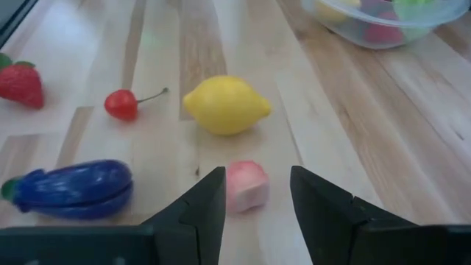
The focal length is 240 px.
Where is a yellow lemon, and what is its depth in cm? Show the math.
Position in the image: (226, 106)
Edges: (206, 79), (246, 129)
Apparent size = sqrt((246 - 206)**2 + (129 - 79)**2) = 64 px
Physical size ~ 4.5 cm
Depth = focal length * physical size / apparent size = 240 * 4.5 / 64 = 16.9 cm
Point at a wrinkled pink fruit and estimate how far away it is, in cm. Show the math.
Position in the image: (247, 187)
Edges: (248, 160), (248, 208)
Apparent size = 208 - 160 = 48 px
Physical size ~ 2.9 cm
Depth = focal length * physical size / apparent size = 240 * 2.9 / 48 = 14.5 cm
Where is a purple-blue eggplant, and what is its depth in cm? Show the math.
Position in the image: (82, 191)
Edges: (64, 167), (71, 218)
Apparent size = sqrt((71 - 64)**2 + (218 - 167)**2) = 51 px
Physical size ~ 2.9 cm
Depth = focal length * physical size / apparent size = 240 * 2.9 / 51 = 13.6 cm
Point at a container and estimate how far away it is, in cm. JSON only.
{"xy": [380, 24], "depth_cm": 23.5}
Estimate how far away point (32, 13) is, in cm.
29.4
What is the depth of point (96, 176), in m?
0.132
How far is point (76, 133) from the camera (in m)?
0.186
